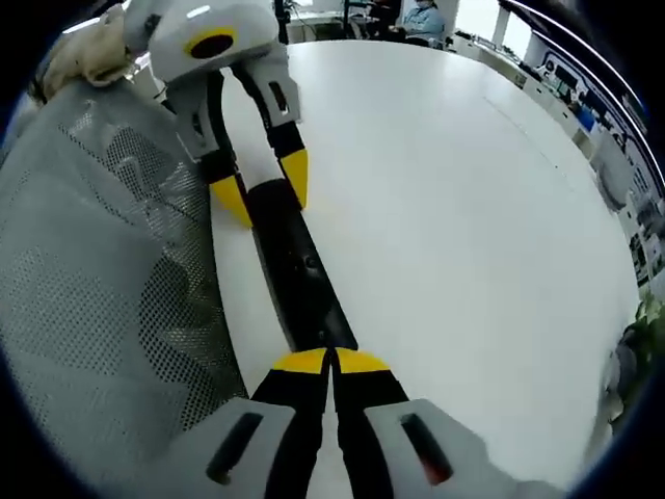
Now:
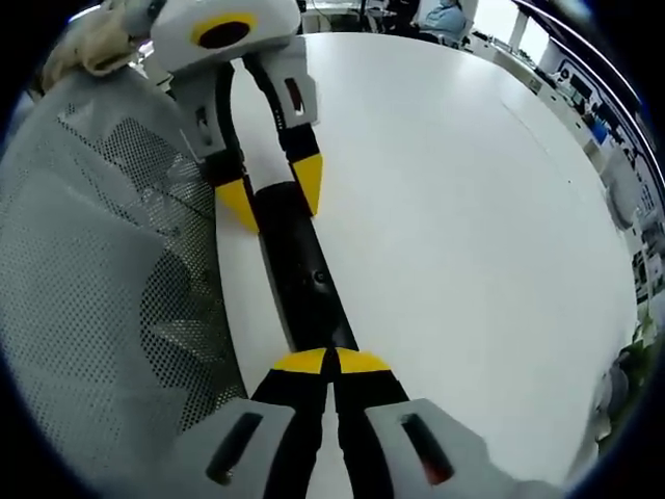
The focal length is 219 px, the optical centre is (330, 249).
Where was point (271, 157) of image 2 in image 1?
[262, 159]
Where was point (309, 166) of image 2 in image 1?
[295, 161]
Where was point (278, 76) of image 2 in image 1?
[263, 80]
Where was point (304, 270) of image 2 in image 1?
[297, 261]
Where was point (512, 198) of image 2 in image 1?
[500, 185]
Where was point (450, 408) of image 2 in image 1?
[455, 394]
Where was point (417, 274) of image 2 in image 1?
[409, 261]
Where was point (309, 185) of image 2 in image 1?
[297, 179]
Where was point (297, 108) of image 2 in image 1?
[282, 108]
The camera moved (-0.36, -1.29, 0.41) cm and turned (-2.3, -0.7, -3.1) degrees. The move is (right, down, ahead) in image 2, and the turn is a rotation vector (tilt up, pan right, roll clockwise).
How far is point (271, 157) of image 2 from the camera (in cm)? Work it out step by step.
Match in image 1: (262, 159)
Lens distortion: too large to triangulate
Estimated depth ≈ 19.8 cm
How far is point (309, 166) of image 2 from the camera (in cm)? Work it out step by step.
Match in image 1: (295, 161)
Lens distortion: small
With the camera's turn undone = (295, 161) rotated by (2.3, 0.7, 3.1) degrees = (302, 149)
Disparity in y = 149 − 166 = -17 px
Pixels from centre = 149 − 249 = -100 px
Depth = (focal length × move down − pixels from centre × move ahead) ÷ disparity = (219 × (-1.29) − (-100) × 0.41) ÷ (-17) = (-282.51 − (-41)) ÷ (-17) = -241.51 ÷ (-17) = 14.2 cm
